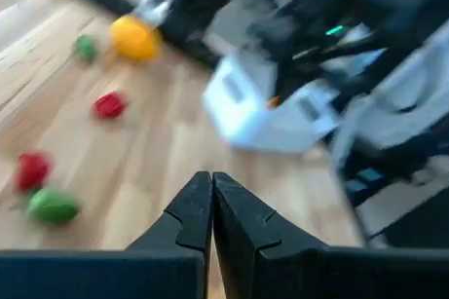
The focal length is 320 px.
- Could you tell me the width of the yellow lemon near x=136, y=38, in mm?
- 78 mm
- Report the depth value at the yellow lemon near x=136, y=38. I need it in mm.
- 458 mm
